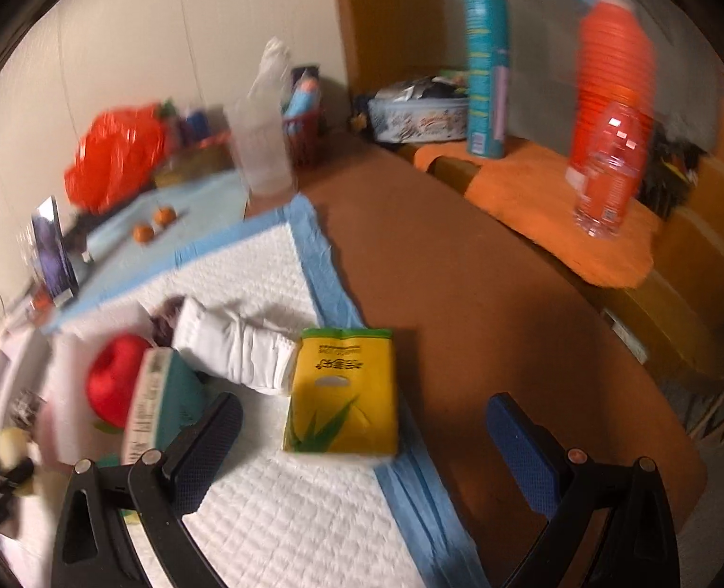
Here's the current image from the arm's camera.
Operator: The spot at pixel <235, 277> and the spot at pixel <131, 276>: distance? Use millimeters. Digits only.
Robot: 189
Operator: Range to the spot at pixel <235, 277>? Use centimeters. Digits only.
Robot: 25.8
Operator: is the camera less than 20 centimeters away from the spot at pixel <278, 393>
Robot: Yes.
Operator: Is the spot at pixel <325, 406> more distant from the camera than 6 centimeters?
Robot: Yes.
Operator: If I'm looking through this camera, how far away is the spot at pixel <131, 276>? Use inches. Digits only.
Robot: 11.7
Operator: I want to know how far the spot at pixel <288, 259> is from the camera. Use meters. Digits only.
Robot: 0.265
